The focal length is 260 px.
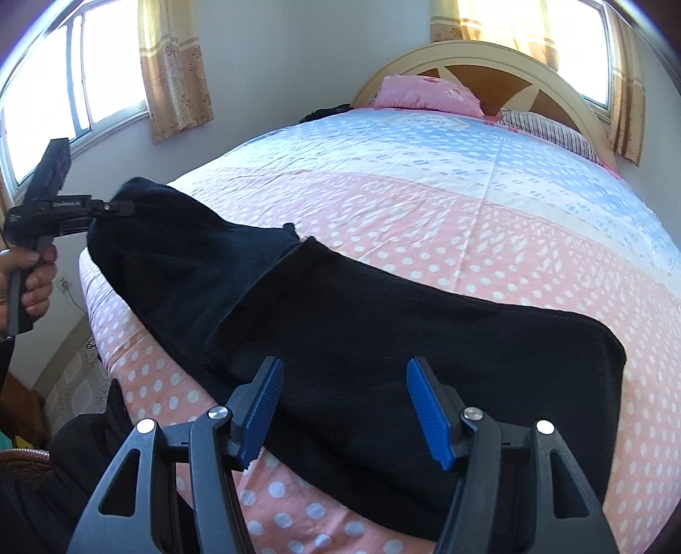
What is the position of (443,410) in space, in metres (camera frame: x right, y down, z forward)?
(0.033, 0.038, 0.076)

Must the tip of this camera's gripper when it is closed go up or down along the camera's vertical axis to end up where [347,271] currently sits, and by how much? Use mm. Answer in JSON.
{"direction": "up", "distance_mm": 53}

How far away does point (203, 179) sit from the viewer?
0.500 m

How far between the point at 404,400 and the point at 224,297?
0.159 metres

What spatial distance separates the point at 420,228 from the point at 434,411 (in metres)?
0.233

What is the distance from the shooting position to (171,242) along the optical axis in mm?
237

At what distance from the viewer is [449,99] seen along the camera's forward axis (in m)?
0.978

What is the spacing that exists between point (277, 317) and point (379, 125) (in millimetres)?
829

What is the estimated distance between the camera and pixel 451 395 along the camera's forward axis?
8.4cm

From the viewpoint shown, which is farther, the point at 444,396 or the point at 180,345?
the point at 180,345

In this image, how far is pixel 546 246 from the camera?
9.30 inches

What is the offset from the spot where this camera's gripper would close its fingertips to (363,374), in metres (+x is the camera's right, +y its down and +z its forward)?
(0.010, 0.010, 0.017)

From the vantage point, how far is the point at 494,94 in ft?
3.511

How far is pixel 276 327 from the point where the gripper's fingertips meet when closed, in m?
0.065

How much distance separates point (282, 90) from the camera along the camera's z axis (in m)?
1.520

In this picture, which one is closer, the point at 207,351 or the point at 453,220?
the point at 207,351

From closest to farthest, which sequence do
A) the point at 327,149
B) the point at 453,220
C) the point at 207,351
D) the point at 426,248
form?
the point at 207,351
the point at 426,248
the point at 453,220
the point at 327,149

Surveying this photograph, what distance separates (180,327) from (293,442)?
0.135m

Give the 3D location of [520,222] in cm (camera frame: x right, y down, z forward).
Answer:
(23.2, -9.3, 27.7)

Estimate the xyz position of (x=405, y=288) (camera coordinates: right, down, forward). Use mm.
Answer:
(45, -3, 187)

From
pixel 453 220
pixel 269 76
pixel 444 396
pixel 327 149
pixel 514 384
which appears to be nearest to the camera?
pixel 444 396

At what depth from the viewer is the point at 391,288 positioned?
0.188 m

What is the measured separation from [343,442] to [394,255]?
0.175m

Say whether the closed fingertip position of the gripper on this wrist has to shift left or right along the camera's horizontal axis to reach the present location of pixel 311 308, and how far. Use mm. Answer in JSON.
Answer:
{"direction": "left", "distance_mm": 24}

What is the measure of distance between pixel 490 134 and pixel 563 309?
0.894 metres

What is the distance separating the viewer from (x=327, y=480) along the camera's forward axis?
0.111 metres

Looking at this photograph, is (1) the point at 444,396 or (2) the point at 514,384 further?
(2) the point at 514,384
